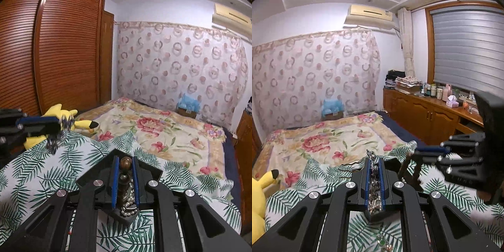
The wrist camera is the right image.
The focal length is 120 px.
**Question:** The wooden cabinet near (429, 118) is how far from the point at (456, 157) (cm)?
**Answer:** 111.9

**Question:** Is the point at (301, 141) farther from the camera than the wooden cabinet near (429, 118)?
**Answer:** nope

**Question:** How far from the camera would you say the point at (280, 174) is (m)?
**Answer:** 0.551

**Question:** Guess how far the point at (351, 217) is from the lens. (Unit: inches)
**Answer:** 8.1

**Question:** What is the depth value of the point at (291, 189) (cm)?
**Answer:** 24.2

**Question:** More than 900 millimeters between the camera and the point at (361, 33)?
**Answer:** yep

